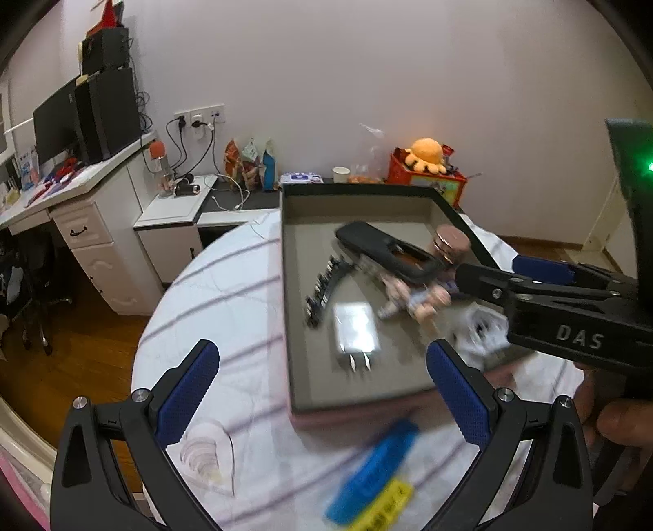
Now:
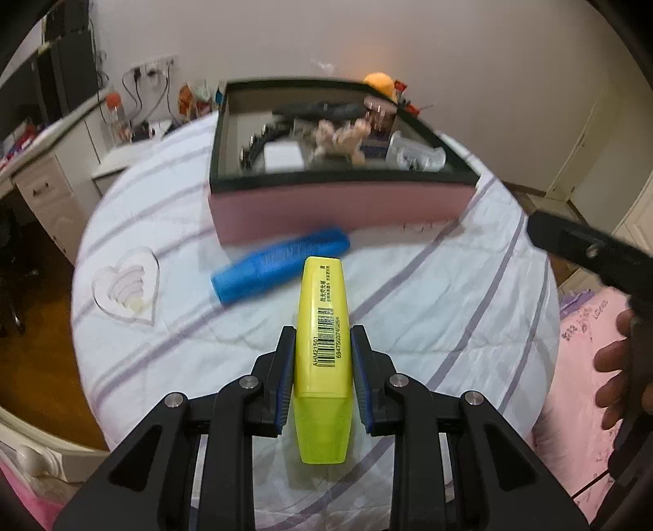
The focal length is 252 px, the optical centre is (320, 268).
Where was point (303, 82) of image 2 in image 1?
[367, 188]
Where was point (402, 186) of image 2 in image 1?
hidden
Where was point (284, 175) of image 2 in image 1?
[369, 401]
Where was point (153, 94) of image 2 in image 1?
[198, 146]
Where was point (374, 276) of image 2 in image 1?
[431, 458]
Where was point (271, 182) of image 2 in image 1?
[355, 406]
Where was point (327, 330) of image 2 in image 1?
out of view
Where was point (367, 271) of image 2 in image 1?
[426, 454]
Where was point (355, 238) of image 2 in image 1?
[420, 420]
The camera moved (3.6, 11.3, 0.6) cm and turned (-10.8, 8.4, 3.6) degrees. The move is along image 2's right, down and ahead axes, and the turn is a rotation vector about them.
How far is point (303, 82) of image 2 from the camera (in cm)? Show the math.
Same point in image 1: (367, 188)
Lens distortion: too large to triangulate
Depth: about 31.7 cm
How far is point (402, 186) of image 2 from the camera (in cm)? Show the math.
Same point in image 1: hidden, so can't triangulate
Depth: about 18.2 cm
